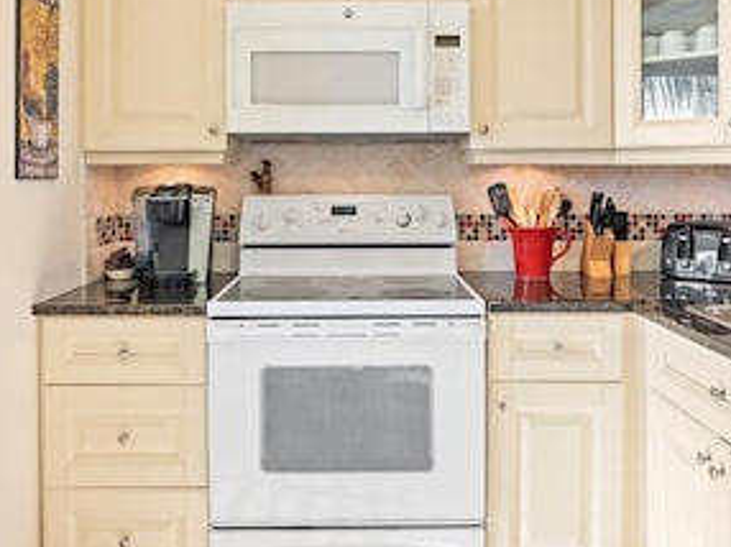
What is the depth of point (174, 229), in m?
2.887
